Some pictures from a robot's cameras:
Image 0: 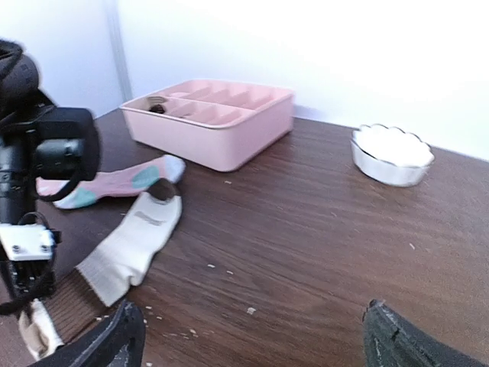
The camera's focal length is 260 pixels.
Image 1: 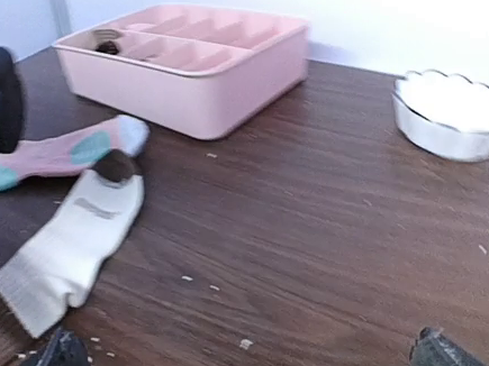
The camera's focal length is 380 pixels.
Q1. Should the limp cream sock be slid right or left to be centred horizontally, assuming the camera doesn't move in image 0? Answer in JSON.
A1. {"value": "right"}

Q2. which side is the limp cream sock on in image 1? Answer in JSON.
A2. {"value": "left"}

